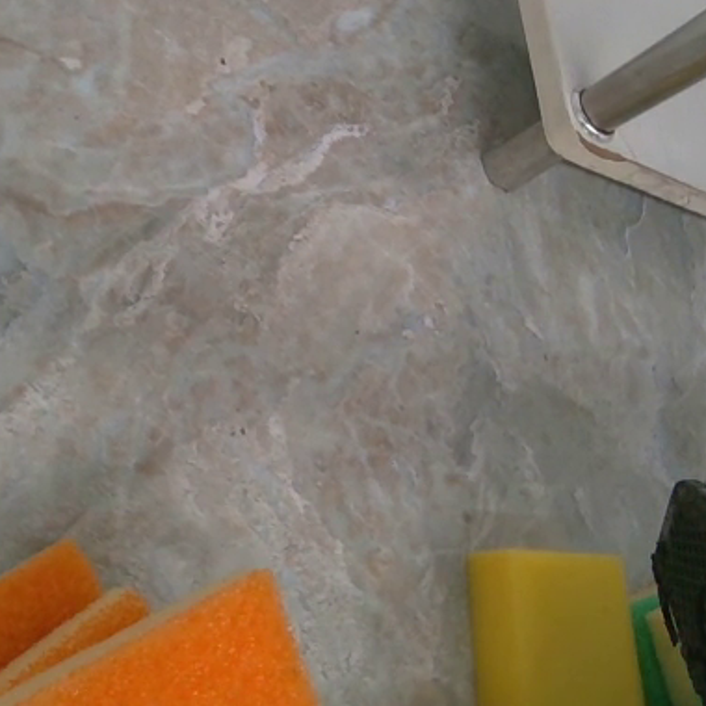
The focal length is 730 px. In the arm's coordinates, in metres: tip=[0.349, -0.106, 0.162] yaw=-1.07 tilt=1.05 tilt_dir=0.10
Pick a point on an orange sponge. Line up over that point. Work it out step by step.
Orange sponge: pixel (149, 660)
Going straight down, the gripper lands at: (33, 576)
Error right in the image ≈ 0.018 m
Error up in the image ≈ -0.020 m
Image right, in the arm's axes = (cos(yaw), sin(yaw)) = (cos(-1.07), sin(-1.07)) = (0.480, -0.877)
Image up, in the arm's axes = (-sin(yaw), cos(yaw)) = (0.877, 0.480)
Move = error right × image right + error up × image up = 0.018 × (0.480, -0.877) + (-0.020) × (0.877, 0.480) = (-0.009, -0.025) m
Target = tip + move = (0.349, -0.106) + (-0.009, -0.025) = (0.340, -0.131) m
Length of the move = √((-0.009)² + (-0.025)²) = 0.027 m
Lined up already (within 0.02 m)? 0.027 ≥ 0.02, so no
